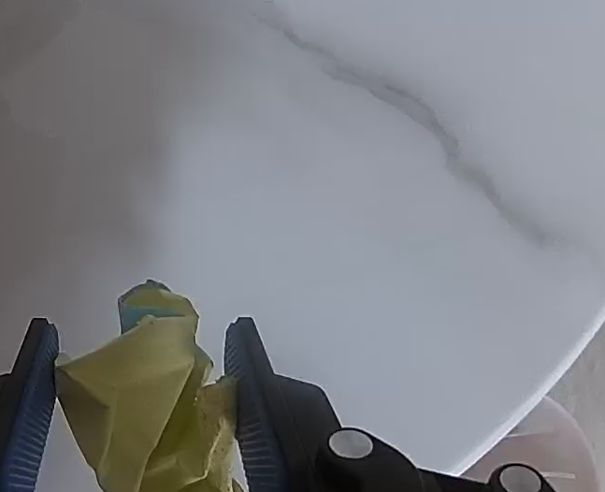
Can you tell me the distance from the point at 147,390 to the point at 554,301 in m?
0.141

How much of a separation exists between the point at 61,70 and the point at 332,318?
0.418ft

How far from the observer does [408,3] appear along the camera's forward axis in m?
0.207

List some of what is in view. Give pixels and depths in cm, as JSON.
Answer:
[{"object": "pale bin", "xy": [565, 445], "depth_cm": 41.3}, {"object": "crumpled yellow-green wrapper", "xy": [155, 408], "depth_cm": 10.1}]

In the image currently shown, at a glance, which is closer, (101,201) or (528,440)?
(101,201)

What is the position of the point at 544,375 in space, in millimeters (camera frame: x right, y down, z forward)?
(82, 43, 177)

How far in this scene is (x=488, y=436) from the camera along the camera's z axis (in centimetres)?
17.1

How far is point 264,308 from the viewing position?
174mm

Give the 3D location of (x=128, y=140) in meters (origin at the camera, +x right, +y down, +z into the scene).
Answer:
(-0.057, -0.035, 0.183)

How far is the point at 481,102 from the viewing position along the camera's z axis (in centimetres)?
19.8

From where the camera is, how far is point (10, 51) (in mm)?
187

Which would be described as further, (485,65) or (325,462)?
(485,65)

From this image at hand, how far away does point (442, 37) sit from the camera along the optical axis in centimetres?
20.4

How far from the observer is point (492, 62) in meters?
0.203

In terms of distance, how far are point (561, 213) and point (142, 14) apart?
16.8 centimetres

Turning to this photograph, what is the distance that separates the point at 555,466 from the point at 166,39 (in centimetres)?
44.0

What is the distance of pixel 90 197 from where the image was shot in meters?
0.177

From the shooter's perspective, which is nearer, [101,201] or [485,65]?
[101,201]
